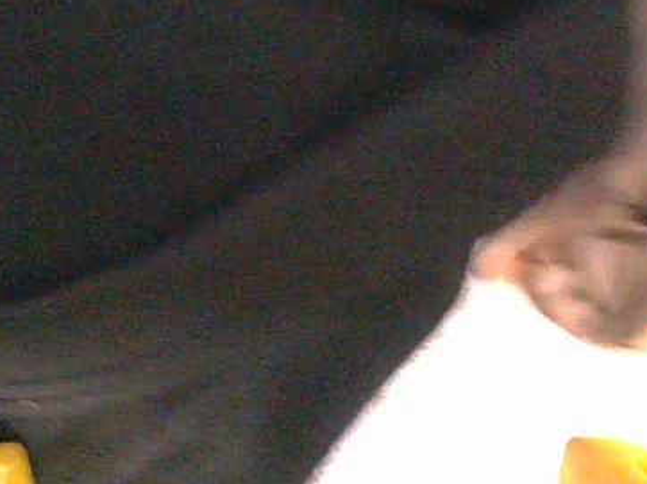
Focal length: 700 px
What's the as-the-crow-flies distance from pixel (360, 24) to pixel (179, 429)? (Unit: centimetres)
6.5 cm
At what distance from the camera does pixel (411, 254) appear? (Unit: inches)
4.1 in
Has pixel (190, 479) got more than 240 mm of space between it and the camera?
no
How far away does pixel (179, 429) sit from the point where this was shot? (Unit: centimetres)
10.5 cm
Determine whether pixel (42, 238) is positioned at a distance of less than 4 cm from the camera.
no
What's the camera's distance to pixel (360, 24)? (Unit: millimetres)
94 mm
